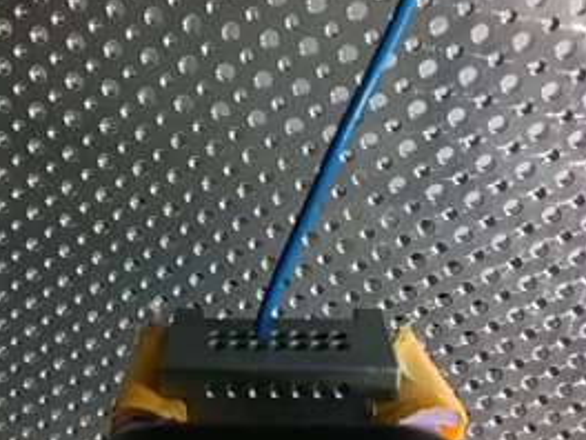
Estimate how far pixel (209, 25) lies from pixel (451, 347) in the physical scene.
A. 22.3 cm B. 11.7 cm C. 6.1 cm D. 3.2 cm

A.

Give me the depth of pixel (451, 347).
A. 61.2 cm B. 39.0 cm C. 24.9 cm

B.

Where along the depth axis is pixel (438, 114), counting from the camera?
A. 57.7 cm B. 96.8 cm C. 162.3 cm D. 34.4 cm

D.

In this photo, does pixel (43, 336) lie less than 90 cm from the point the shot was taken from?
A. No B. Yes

B.

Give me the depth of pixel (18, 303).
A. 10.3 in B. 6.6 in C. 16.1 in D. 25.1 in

C.

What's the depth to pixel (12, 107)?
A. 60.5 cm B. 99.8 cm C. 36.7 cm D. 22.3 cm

C.

